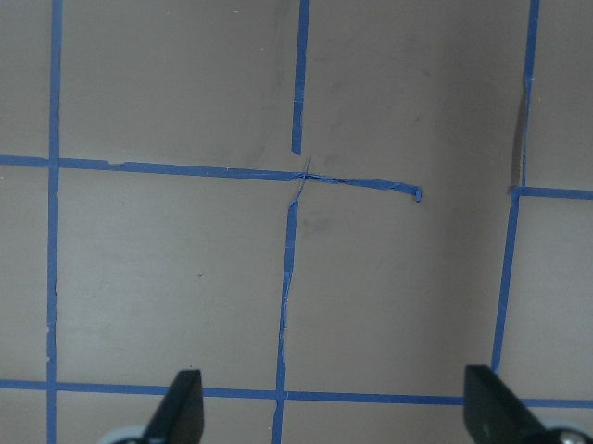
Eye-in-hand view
point (487, 307) distance from lens: 47 centimetres.
Euclidean point (445, 115)–point (17, 363): 52 centimetres.
depth reading for point (471, 369): 14 centimetres.
distance camera to point (254, 301): 46 centimetres.
